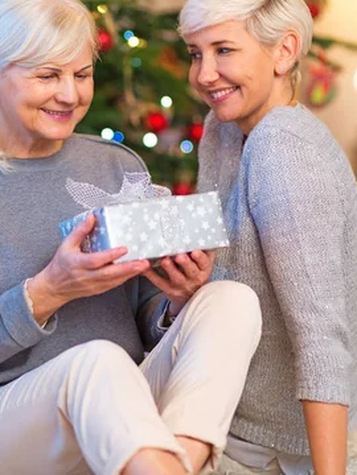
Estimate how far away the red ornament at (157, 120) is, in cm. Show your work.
Opposite edges: (144, 122), (168, 122)
True size ≈ 6.5 cm
Size in the image = 168 − 144 = 24 px
Focal length ≈ 1130 px
Depth = focal length × true size ÷ size in the image = 1130 × 6.5 ÷ 24 = 306.0 cm
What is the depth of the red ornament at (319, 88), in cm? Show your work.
Opposite edges: (318, 62), (318, 108)
True size ≈ 14.3 cm
Size in the image = 108 − 62 = 46 px
Depth = focal length × true size ÷ size in the image = 1130 × 14.3 ÷ 46 = 351.3 cm
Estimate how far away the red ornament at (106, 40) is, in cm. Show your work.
Opposite edges: (103, 29), (103, 52)
True size ≈ 5.8 cm
Size in the image = 52 − 29 = 23 px
Depth = focal length × true size ÷ size in the image = 1130 × 5.8 ÷ 23 = 285.0 cm
